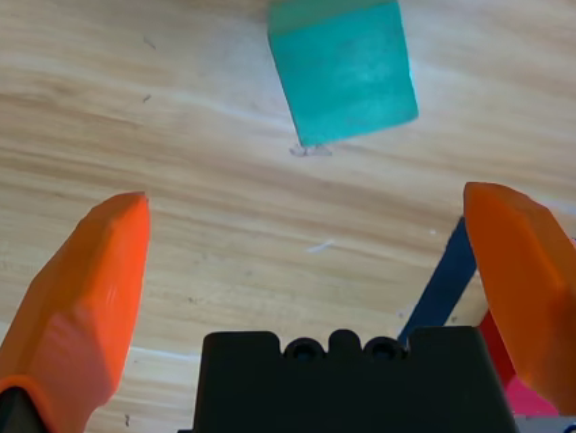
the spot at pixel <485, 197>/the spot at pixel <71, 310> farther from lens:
spot at pixel <485, 197>
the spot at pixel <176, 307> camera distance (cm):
28
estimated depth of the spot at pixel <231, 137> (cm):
22
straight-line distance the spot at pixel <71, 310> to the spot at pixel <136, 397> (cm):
26
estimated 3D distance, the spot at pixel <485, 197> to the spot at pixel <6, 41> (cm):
18
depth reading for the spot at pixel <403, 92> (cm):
17
